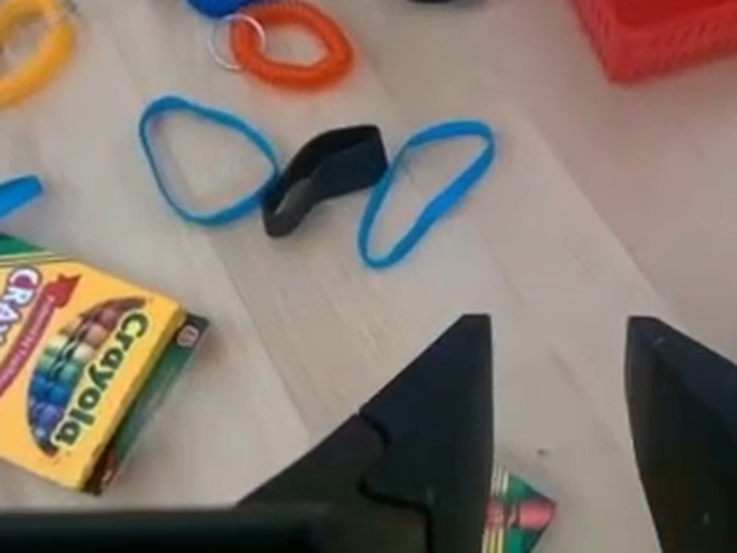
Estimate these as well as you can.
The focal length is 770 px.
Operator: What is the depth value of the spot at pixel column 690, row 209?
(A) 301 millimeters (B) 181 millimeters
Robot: (A)
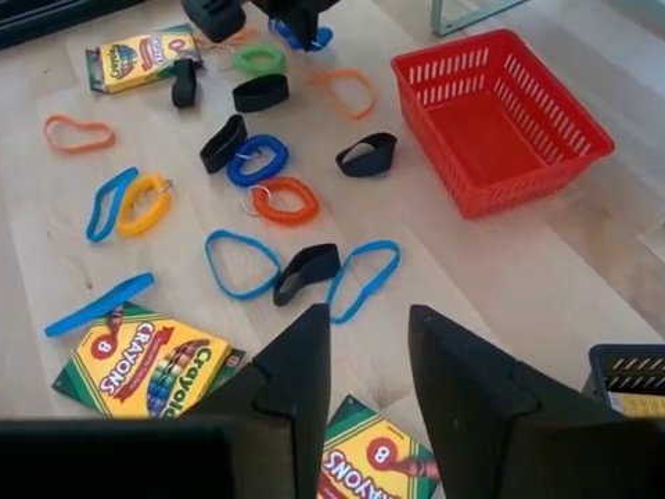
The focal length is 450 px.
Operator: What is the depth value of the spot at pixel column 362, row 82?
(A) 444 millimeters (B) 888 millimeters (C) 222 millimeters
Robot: (A)
